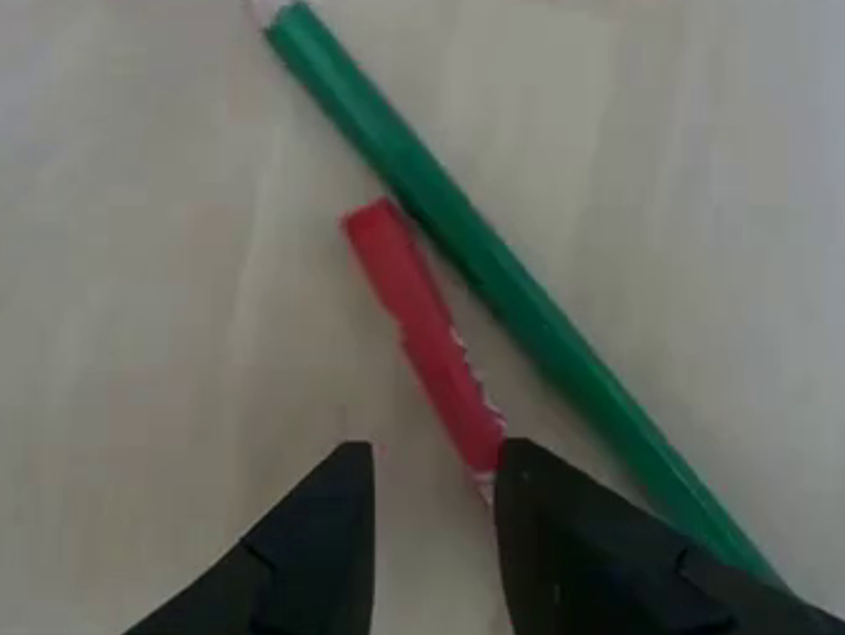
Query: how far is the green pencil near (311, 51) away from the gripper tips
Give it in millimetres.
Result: 62 mm
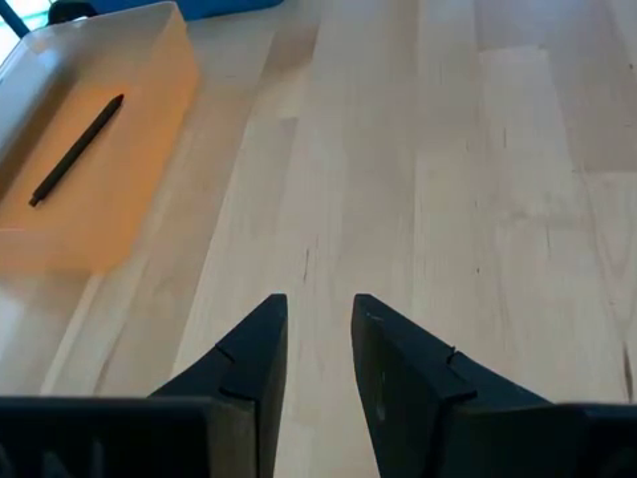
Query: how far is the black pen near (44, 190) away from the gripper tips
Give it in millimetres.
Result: 368 mm
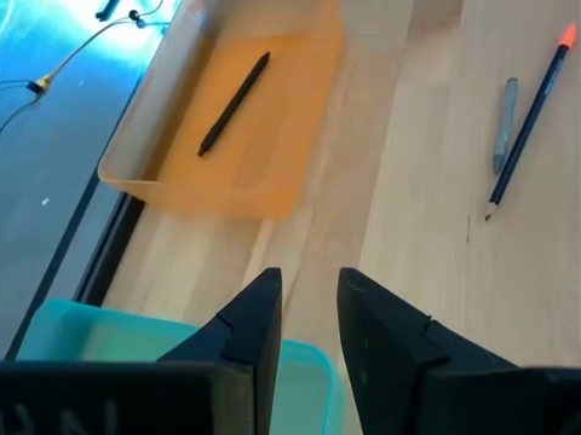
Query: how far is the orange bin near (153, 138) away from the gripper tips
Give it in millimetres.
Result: 374 mm
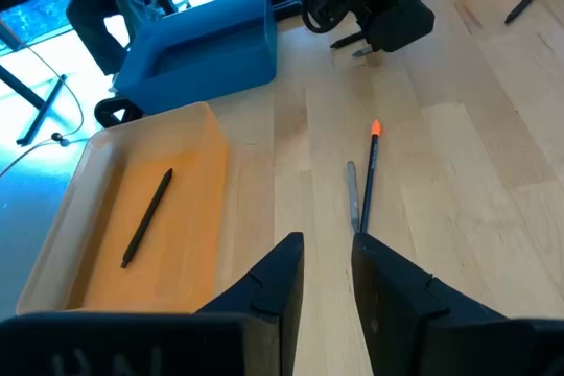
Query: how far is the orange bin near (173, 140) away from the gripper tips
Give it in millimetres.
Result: 424 mm
